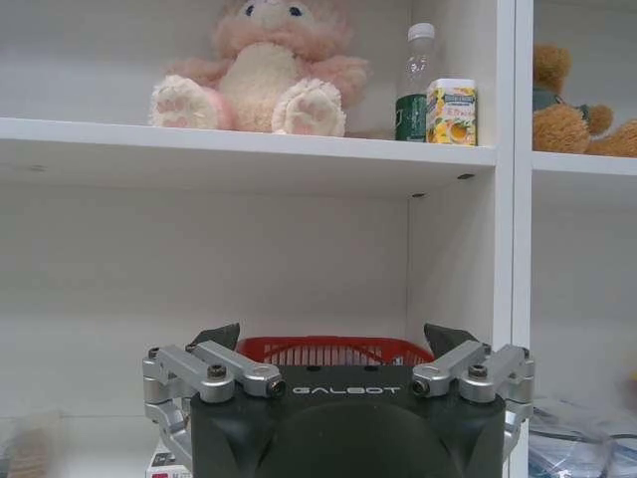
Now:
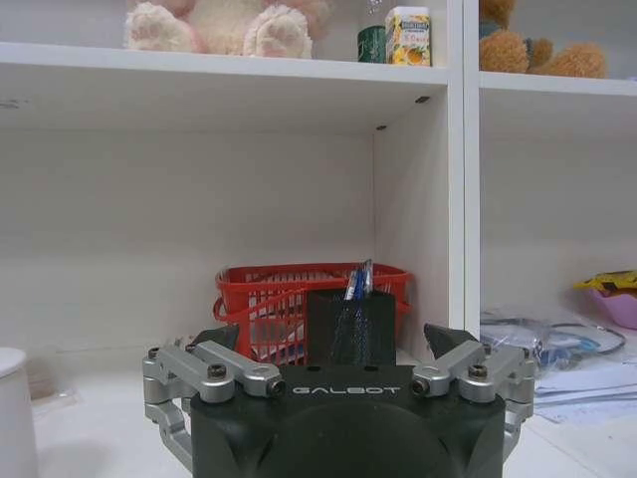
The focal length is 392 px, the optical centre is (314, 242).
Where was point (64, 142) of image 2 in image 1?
[91, 199]
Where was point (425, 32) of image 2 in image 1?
[471, 105]
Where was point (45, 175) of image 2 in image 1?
[69, 232]
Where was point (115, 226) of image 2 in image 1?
[134, 286]
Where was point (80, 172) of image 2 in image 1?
[103, 230]
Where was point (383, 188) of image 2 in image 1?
[418, 260]
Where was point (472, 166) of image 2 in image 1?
[522, 257]
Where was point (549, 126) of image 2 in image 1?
[609, 201]
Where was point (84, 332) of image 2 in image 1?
[92, 396]
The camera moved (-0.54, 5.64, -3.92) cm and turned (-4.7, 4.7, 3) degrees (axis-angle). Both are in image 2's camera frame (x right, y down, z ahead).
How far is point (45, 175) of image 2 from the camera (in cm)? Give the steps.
Match in image 1: (69, 232)
Lens distortion: small
Without the rotation = (69, 232) rotated by (4.7, -4.7, -3) degrees = (19, 213)
Shift in y = 213 - 175 = 38 px
Pixels from centre = 213 - 242 = -29 px
Depth = (focal length × move down - pixels from centre × move ahead) / shift = (392 × 5.64 - (-29) × (-3.92)) / 38 = (2210.88 - 113.68) / 38 = 2097.2 / 38 = 55.2 cm
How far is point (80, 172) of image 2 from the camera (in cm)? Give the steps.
Match in image 1: (103, 230)
Lens distortion: small
Without the rotation = (103, 230) rotated by (4.7, -4.7, -3) degrees = (57, 209)
Shift in y = 209 - 172 = 37 px
Pixels from centre = 209 - 242 = -33 px
Depth = (focal length × move down - pixels from centre × move ahead) / shift = (392 × 5.64 - (-33) × (-3.92)) / 37 = (2210.88 - 129.36) / 37 = 2081.52 / 37 = 56.3 cm
